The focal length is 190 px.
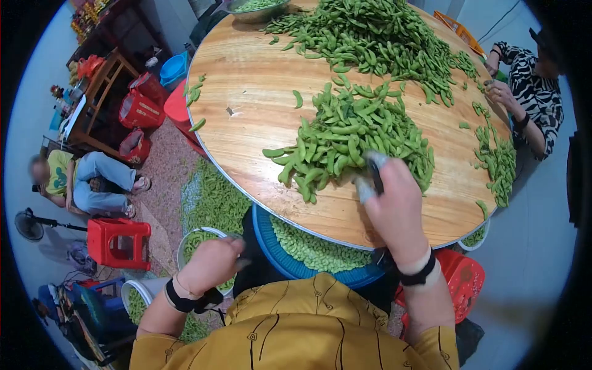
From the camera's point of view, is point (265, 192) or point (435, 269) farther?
point (265, 192)

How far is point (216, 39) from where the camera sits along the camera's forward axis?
1.538 ft

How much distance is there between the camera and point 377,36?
33.6 cm

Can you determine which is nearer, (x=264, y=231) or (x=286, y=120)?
(x=286, y=120)

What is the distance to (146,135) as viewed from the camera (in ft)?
4.380

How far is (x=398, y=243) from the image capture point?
0.197 meters

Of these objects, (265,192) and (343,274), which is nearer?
(265,192)

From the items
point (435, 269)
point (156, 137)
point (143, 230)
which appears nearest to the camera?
point (435, 269)

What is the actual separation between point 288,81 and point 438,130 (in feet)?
1.174

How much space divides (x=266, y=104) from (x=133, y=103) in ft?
4.663

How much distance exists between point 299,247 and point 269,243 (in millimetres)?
90

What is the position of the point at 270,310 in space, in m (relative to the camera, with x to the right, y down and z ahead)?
(-0.041, 0.234, 0.279)

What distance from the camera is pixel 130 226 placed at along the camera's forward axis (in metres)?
0.985

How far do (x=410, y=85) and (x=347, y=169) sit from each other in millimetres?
296

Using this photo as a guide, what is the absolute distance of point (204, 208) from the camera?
3.732 feet

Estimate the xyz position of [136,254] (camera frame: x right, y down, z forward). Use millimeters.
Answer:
(-1205, 571, 996)

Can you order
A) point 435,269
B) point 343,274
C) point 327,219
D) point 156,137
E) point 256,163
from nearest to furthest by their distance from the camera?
1. point 435,269
2. point 327,219
3. point 256,163
4. point 343,274
5. point 156,137

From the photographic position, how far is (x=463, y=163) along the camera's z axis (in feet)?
1.000

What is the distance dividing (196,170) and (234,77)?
98.6cm

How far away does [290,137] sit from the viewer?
0.348m

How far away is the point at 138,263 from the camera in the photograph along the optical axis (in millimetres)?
1004

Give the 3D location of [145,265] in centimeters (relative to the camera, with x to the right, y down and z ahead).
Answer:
(-116.6, 67.8, 104.0)

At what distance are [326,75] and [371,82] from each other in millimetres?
105
